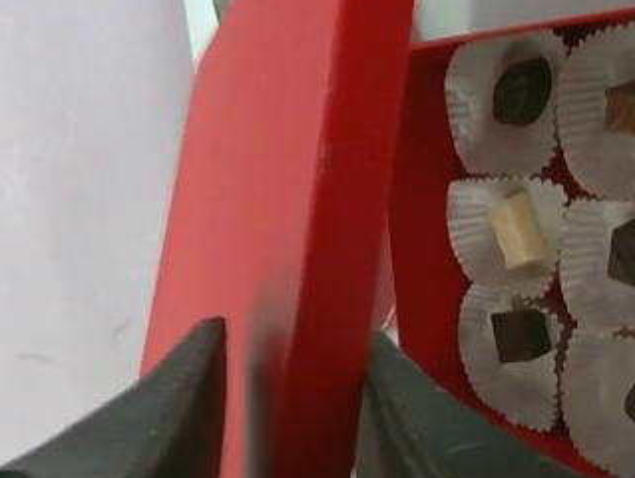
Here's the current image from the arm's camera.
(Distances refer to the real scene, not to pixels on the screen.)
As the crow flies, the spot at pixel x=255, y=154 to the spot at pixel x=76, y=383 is 75.3 centimetres.
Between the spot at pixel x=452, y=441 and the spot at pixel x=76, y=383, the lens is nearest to the spot at pixel x=452, y=441.
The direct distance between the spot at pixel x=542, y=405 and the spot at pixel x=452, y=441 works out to 33.1 centimetres.
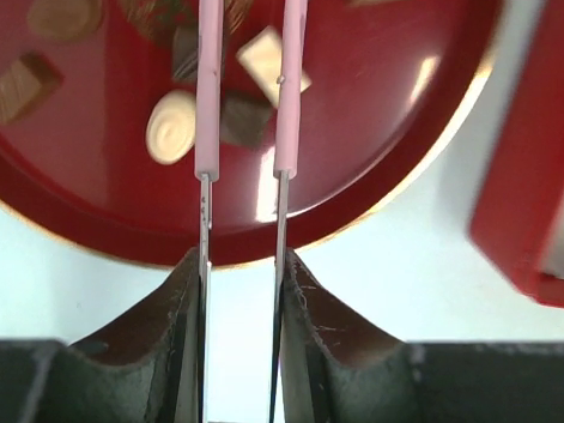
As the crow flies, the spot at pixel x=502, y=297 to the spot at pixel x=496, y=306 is 0.7 centimetres.
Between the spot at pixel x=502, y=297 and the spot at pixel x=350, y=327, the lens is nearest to the spot at pixel x=350, y=327.
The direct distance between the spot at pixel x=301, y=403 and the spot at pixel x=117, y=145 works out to 21.1 centimetres.
